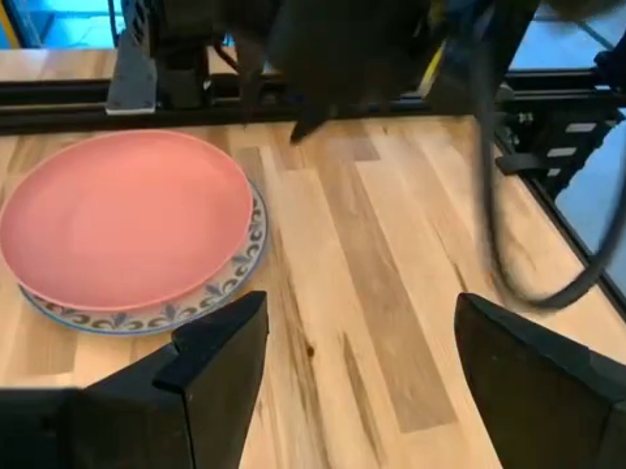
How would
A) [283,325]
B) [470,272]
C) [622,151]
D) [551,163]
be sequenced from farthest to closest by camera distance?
1. [622,151]
2. [551,163]
3. [470,272]
4. [283,325]

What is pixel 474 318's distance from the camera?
92mm

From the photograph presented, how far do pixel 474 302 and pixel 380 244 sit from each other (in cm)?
30.3

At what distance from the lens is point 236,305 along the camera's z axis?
0.310 feet

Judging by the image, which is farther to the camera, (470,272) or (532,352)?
(470,272)

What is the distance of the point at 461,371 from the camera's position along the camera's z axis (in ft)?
1.067

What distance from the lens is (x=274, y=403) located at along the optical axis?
0.972ft

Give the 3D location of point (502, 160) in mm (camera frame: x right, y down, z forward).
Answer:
(218, -85, 486)

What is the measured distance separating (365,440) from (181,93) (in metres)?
0.393

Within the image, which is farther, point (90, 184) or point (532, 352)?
point (90, 184)

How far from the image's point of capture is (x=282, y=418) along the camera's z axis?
29.0cm

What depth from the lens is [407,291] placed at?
36.8 centimetres

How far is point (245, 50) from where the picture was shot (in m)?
0.221

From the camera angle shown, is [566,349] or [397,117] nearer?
[566,349]

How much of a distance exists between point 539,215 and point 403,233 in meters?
0.155

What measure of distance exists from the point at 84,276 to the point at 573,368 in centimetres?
36.4

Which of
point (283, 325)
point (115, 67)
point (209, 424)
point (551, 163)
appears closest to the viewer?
point (209, 424)

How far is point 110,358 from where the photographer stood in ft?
1.000

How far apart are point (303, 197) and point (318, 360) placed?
17.2 centimetres

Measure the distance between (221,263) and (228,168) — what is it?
0.108 meters

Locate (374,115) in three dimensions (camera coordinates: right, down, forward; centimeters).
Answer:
(7.7, -14.8, 52.6)

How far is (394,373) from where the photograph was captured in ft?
1.047

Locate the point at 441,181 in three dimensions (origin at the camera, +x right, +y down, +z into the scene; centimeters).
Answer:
(14.1, -5.8, 46.3)
